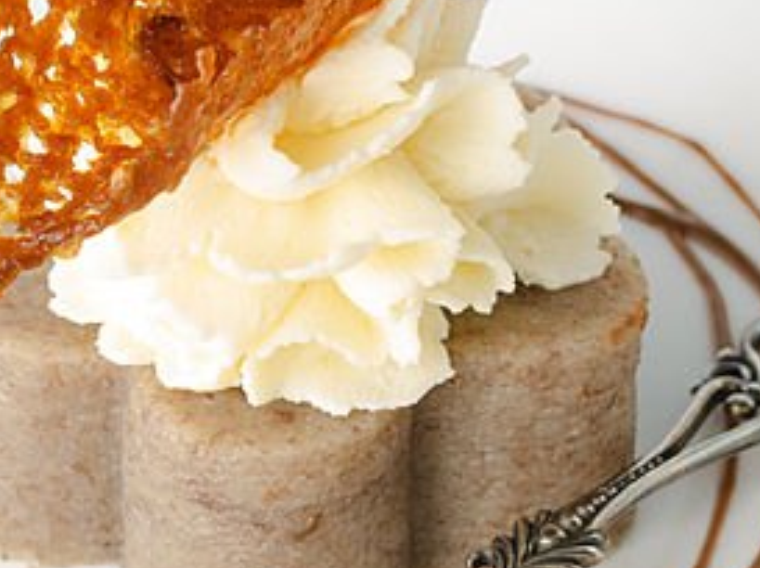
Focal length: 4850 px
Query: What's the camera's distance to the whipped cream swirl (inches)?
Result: Around 19.2 inches.
